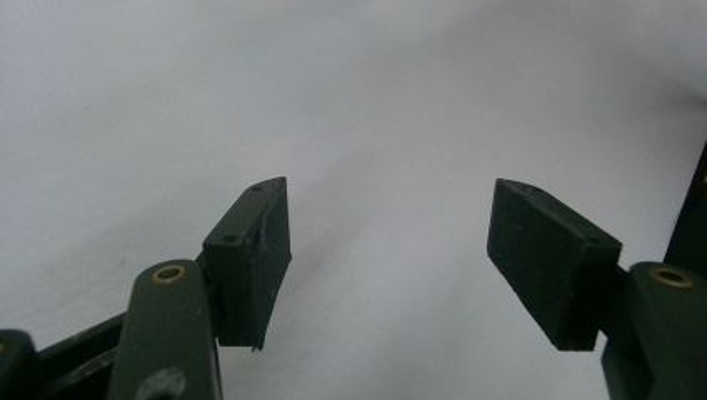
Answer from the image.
Prompt: point (70, 349) or point (464, 209) nearer to camera
Response: Point (70, 349).

Prompt: Which lies at the greater depth: point (391, 292) or point (202, 297)?
Response: Point (391, 292).

Prompt: With point (229, 384) as zero, what's the depth of point (135, 72)?
Response: 1.3 inches.

Prompt: What is the depth value of point (329, 29)?
Response: 7.9 inches.

